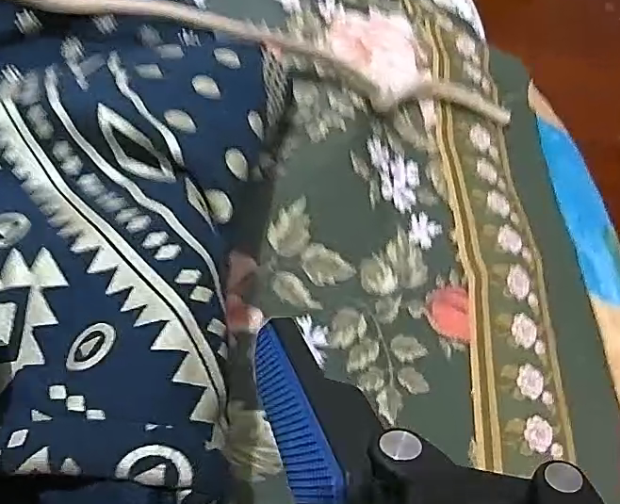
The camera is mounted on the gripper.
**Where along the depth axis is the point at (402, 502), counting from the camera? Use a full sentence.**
The point at (402, 502) lies at roughly 0.075 meters from the camera.

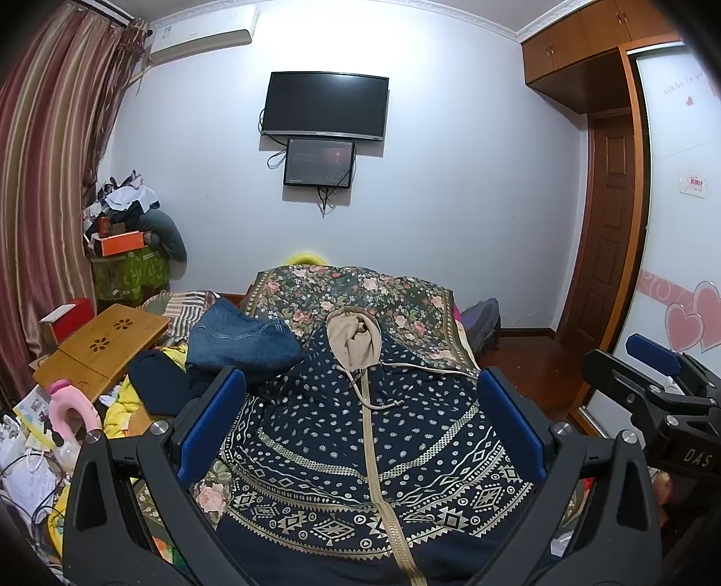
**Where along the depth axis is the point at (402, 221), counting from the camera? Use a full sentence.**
The point at (402, 221) lies at roughly 1.700 meters from the camera.

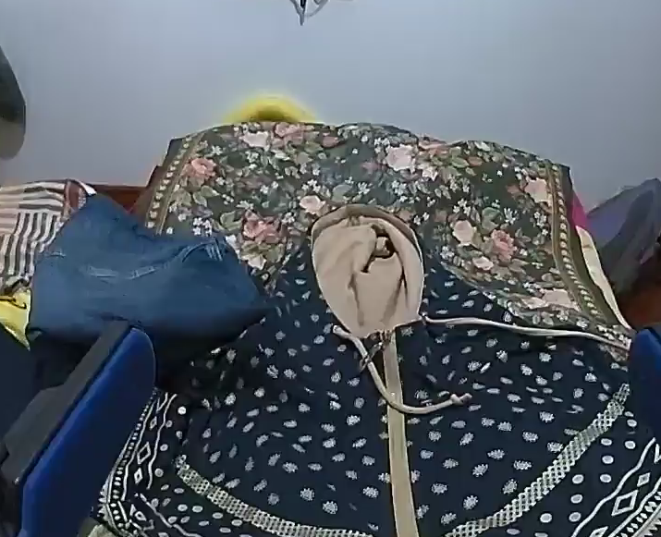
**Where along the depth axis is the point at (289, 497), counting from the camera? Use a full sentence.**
The point at (289, 497) lies at roughly 0.404 meters from the camera.

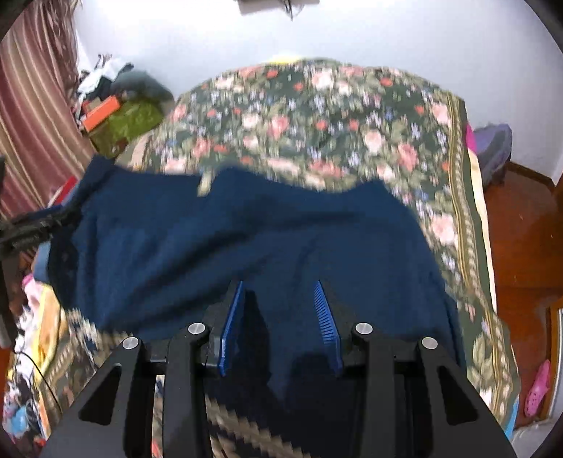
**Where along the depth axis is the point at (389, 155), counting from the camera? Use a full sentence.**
The point at (389, 155) lies at roughly 0.365 meters from the camera.

